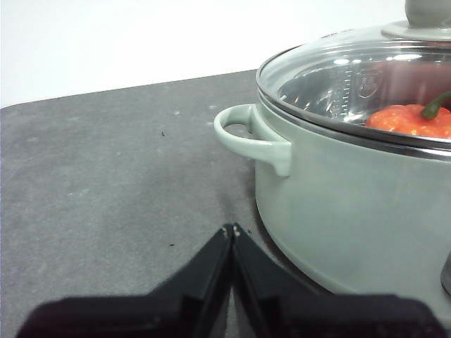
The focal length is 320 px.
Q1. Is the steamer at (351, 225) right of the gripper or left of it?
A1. Right.

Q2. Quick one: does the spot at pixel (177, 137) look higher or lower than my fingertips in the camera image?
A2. Higher.

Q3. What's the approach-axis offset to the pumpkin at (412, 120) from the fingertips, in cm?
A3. 13.4cm.

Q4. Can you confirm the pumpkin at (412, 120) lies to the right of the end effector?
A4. Yes.

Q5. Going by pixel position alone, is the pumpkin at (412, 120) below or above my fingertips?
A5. Above.

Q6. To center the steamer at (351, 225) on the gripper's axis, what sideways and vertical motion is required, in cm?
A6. 6.9cm to the right, then 2.2cm down.

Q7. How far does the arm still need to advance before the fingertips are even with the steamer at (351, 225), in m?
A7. 0.045m.

